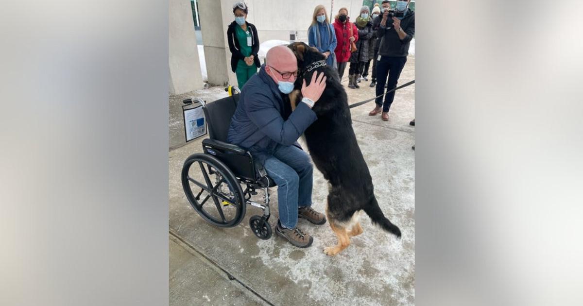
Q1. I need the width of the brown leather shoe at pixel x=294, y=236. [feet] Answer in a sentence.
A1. The true width of the brown leather shoe at pixel x=294, y=236 is 0.4 ft.

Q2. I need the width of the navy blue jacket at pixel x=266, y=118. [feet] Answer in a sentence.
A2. The true width of the navy blue jacket at pixel x=266, y=118 is 1.6 ft.

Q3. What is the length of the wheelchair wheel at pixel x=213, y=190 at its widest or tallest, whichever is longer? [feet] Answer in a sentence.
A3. The physical length of the wheelchair wheel at pixel x=213, y=190 comes to roughly 2.0 ft.

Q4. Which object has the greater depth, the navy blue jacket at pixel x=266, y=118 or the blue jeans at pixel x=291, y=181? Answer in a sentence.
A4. Of the navy blue jacket at pixel x=266, y=118 and the blue jeans at pixel x=291, y=181, the one sitting further away is the blue jeans.

